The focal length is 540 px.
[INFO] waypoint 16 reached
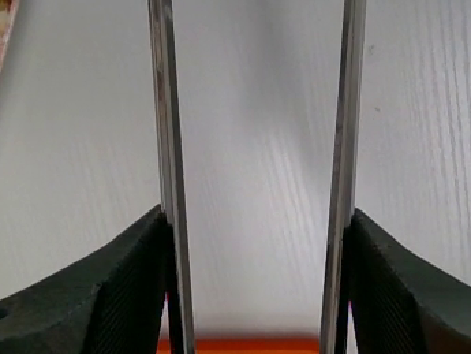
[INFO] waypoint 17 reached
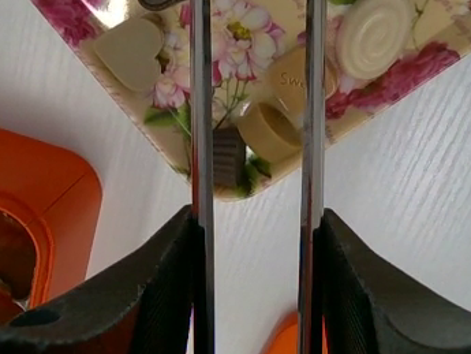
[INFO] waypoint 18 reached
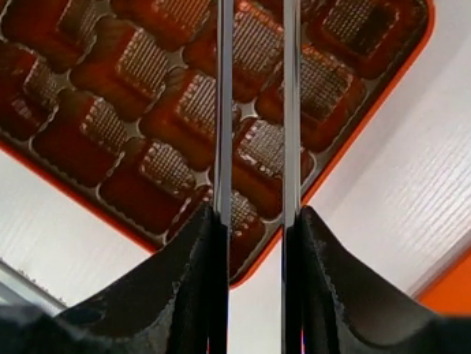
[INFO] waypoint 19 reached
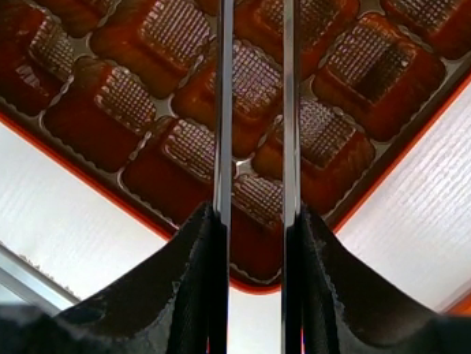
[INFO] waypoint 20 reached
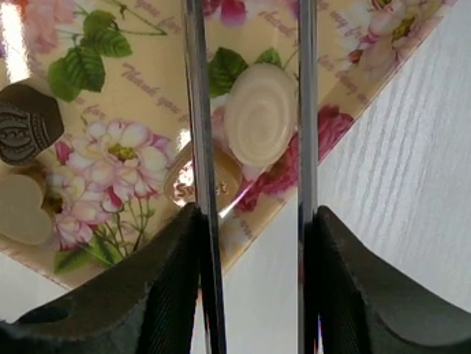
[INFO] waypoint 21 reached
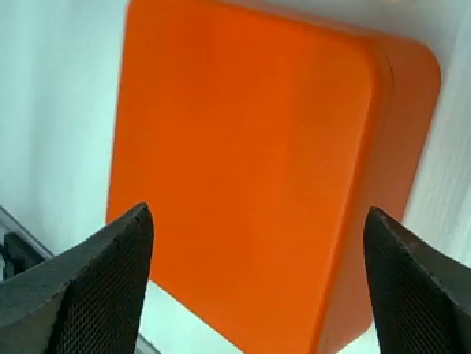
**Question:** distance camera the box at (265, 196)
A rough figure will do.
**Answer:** Approximately 27 centimetres

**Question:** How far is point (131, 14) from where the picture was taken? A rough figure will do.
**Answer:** Approximately 32 centimetres

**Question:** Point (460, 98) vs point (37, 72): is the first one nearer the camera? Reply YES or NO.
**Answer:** YES

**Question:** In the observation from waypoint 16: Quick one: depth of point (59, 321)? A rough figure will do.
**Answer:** Approximately 7 centimetres

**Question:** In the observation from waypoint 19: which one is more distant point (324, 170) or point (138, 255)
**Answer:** Point (138, 255)

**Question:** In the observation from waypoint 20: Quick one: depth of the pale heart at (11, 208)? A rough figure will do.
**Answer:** Approximately 20 centimetres

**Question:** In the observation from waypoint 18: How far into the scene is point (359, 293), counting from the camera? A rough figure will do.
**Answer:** Approximately 9 centimetres

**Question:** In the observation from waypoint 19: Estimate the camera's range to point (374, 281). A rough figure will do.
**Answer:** Approximately 9 centimetres

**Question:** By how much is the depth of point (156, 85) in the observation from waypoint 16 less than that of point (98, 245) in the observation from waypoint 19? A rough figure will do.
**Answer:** 5 centimetres

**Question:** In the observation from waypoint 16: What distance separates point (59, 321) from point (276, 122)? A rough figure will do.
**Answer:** Approximately 20 centimetres

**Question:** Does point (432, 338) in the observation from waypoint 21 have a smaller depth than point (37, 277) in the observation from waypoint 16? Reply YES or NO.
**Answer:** YES

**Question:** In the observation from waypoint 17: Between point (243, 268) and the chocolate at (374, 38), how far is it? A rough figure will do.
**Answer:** Approximately 13 centimetres

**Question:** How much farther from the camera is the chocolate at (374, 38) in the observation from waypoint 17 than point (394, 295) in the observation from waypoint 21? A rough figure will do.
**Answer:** 9 centimetres

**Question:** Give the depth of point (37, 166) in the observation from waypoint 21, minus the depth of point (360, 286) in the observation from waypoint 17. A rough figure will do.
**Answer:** 49 centimetres

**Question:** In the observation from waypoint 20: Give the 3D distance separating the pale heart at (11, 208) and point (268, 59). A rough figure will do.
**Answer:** Approximately 11 centimetres

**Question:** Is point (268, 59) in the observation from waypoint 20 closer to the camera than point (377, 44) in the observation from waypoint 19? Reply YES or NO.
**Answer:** YES

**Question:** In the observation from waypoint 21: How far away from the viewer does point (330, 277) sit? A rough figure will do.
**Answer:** Approximately 25 centimetres

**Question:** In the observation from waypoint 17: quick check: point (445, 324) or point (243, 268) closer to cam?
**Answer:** Point (445, 324)

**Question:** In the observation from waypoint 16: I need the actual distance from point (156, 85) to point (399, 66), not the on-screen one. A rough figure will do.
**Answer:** Approximately 12 centimetres

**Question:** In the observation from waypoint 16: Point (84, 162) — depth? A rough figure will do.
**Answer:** Approximately 29 centimetres

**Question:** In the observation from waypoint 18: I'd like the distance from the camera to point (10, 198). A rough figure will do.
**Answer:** Approximately 35 centimetres

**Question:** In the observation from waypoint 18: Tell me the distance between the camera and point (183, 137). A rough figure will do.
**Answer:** Approximately 30 centimetres

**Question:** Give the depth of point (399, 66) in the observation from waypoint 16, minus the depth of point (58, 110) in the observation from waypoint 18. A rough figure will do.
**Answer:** -6 centimetres

